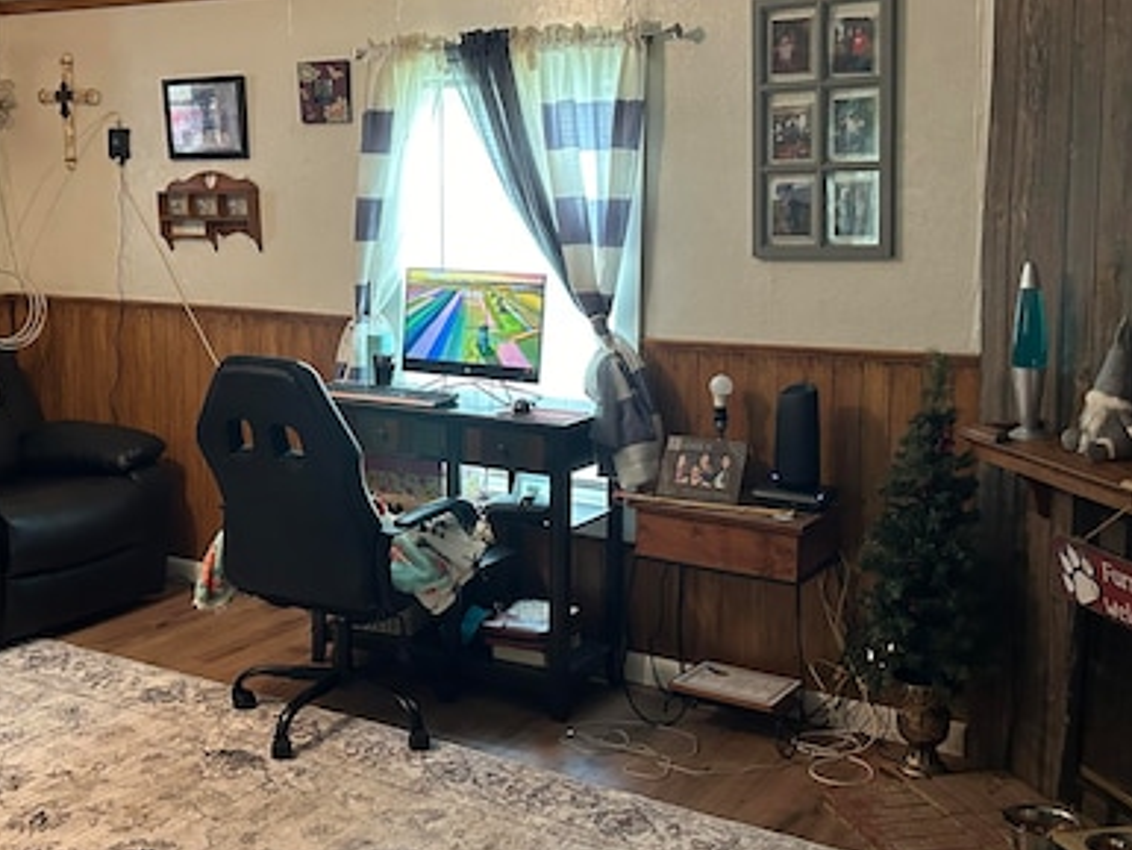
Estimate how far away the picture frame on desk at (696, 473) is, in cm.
364.8
